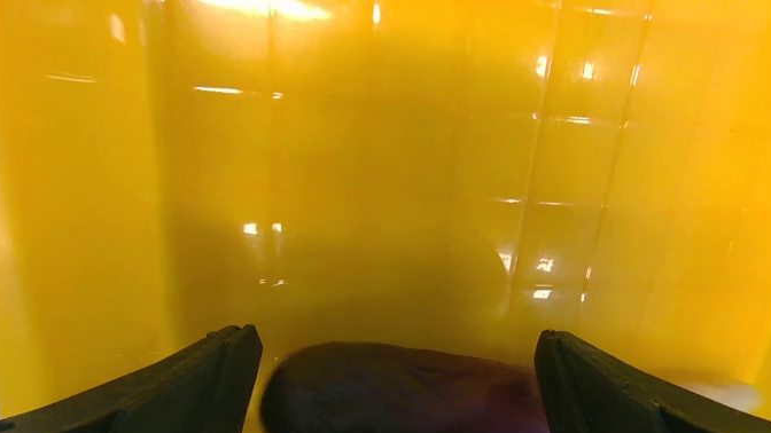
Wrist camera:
I need to know whether the dark purple eggplant at (396, 423) is less than 0.04 meters from the hand's fingertips.
yep

